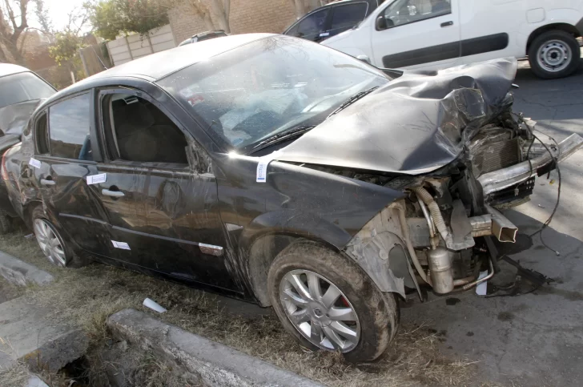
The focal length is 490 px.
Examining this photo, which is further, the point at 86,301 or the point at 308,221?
the point at 86,301

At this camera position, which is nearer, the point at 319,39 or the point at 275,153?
the point at 275,153

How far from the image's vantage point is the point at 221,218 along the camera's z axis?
290 cm

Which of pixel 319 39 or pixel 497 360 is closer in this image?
pixel 497 360

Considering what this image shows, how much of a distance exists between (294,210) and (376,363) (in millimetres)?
981

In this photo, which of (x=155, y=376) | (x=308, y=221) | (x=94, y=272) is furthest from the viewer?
(x=94, y=272)

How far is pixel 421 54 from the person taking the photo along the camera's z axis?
7.70m

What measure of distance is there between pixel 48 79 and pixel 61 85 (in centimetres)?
179

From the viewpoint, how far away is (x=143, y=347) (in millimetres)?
3246

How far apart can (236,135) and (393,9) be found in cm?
589

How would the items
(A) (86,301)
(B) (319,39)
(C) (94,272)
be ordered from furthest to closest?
(B) (319,39), (C) (94,272), (A) (86,301)

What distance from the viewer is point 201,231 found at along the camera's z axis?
3.05 meters

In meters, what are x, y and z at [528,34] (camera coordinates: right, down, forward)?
(3.34, -2.23, 6.92)

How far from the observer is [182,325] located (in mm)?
3404

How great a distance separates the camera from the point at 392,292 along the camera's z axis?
8.24ft

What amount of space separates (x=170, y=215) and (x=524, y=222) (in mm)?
2631

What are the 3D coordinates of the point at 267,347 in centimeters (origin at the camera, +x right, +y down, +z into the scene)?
(-15, 94, 302)

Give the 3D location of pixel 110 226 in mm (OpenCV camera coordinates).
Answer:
(-1382, 250, 3750)

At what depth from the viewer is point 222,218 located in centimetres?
289

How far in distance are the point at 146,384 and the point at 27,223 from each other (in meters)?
2.79

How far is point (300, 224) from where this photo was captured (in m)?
2.51

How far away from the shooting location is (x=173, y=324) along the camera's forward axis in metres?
3.41

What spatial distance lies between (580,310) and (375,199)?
148cm
